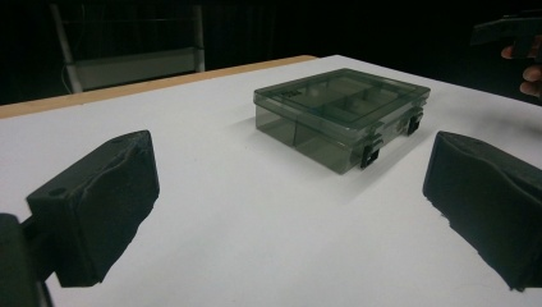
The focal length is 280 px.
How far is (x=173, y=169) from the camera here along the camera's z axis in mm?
258

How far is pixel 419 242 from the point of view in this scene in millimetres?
206

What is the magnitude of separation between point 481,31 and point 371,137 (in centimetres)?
26.6

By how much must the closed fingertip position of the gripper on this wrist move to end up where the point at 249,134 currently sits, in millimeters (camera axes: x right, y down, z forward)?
(-30, -18, 221)

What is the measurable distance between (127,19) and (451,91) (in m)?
1.941

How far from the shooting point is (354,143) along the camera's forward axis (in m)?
0.251

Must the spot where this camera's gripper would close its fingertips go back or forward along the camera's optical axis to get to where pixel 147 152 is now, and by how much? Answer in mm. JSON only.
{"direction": "back", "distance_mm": 27}

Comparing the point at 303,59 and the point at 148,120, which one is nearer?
the point at 148,120

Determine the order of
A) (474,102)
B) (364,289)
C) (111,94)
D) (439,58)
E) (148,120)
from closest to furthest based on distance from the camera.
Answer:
(364,289)
(148,120)
(111,94)
(474,102)
(439,58)

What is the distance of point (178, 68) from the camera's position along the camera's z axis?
5.942ft

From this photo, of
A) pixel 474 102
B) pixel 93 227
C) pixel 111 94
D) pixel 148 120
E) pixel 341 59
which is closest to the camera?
pixel 93 227

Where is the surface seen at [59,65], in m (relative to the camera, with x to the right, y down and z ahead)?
(-1.120, -0.465, 1.456)

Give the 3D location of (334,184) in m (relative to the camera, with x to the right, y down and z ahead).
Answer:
(0.059, 0.029, 0.259)

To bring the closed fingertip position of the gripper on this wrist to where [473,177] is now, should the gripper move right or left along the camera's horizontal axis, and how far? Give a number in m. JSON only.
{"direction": "right", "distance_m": 0.048}

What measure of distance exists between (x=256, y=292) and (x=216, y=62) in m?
2.409

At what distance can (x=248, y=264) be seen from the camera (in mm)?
179

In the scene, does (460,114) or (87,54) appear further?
(87,54)

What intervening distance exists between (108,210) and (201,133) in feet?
0.857

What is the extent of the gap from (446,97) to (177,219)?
524 mm

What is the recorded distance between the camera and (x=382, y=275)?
0.587 feet

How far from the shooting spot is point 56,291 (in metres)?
0.152

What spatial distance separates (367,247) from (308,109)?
144 mm

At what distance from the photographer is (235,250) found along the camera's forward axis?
0.187 meters

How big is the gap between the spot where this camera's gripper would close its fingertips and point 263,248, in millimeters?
109

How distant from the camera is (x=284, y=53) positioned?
5.019 ft

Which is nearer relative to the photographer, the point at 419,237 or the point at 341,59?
the point at 419,237

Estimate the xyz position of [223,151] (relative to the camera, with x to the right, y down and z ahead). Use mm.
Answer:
(-51, -2, 292)
